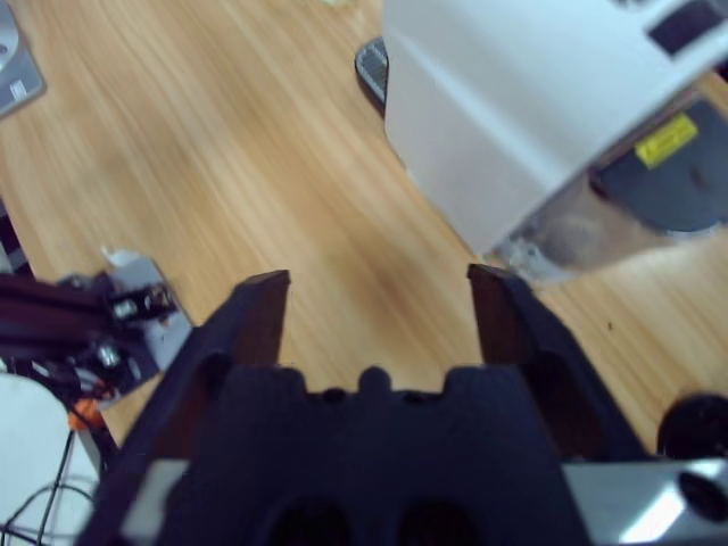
Operator: Depth estimate for the point at (618,157), please. (Unit: cm) Tell me briefly.
Robot: Looks like 18.5 cm.
Operator: How far is it from the big white coffee machine at pixel (535,102) over to the yellow sticker at pixel (666,139)? (Unit: cm) Tell me briefly.
Robot: Best guess: 8.0 cm.
Operator: the depth at the big white coffee machine at pixel (535,102)? (Unit: cm) Tell me briefly.
Robot: The big white coffee machine at pixel (535,102) sits about 18.5 cm away.
Operator: depth from camera for the point at (196,201)
(Unit: cm) Tell me briefly.
Robot: Looks like 34.9 cm.
Operator: Report the depth value at the yellow sticker at pixel (666,139). (Unit: cm) Tell me briefly.
Robot: Estimated at 18.9 cm.
Operator: If I drew a straight line from the point at (618,157) to the point at (711,391), how long would it be? (Unit: cm) Tell me briefly.
Robot: Looks like 30.0 cm.
